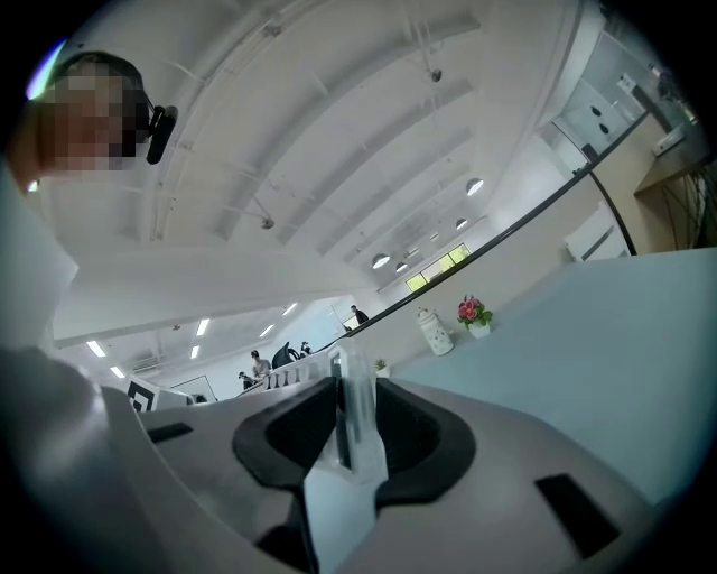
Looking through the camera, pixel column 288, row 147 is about 1.78m away.
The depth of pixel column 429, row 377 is 0.49m.
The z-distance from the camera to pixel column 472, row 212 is 4.84m.
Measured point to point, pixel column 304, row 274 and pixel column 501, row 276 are 3.84m apart.
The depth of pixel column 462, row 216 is 4.98m.
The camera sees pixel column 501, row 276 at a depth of 0.57m.
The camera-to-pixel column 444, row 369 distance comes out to 0.48m.
